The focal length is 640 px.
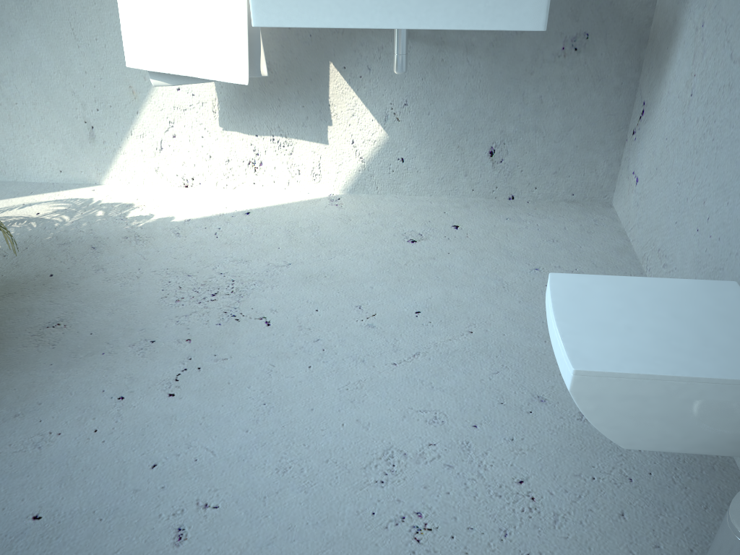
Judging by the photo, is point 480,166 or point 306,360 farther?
point 480,166

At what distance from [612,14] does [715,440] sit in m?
1.46

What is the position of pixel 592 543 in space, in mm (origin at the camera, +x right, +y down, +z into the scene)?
(416, 498, 1201)

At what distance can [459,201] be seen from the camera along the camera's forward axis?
2396mm

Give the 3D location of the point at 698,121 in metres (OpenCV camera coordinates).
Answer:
(0.84, -0.40, 1.63)

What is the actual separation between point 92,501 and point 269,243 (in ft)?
3.43

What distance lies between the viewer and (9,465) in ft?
4.48

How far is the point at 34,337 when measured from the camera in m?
1.73

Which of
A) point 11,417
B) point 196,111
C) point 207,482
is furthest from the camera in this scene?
point 196,111

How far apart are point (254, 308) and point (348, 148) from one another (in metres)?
0.81

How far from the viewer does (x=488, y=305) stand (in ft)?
6.03

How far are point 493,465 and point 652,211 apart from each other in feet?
3.36

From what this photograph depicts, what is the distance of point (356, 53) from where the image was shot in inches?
85.3

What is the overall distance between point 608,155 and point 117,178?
6.09 ft

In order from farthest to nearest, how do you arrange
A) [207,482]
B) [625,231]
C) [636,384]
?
1. [625,231]
2. [207,482]
3. [636,384]

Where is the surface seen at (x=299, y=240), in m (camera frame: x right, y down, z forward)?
(-0.24, -0.13, 2.16)

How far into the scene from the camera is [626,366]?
1016 mm

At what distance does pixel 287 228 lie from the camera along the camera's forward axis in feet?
7.31

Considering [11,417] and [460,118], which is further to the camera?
[460,118]

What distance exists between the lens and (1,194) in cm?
247

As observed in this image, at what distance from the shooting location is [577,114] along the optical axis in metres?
2.21

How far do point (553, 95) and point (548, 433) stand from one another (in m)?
1.24

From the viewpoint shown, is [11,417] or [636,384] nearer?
[636,384]
